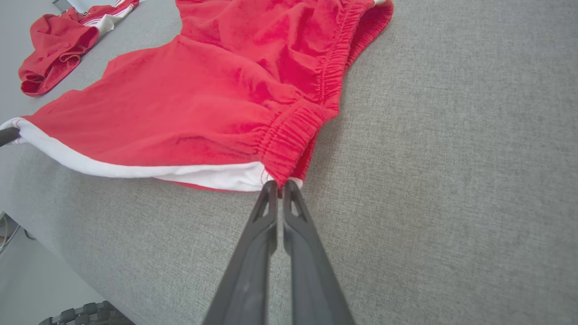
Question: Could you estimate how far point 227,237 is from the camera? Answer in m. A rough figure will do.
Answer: approximately 0.15 m

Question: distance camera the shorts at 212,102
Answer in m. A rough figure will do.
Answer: approximately 0.17 m

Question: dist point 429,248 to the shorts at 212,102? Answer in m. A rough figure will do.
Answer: approximately 0.16 m

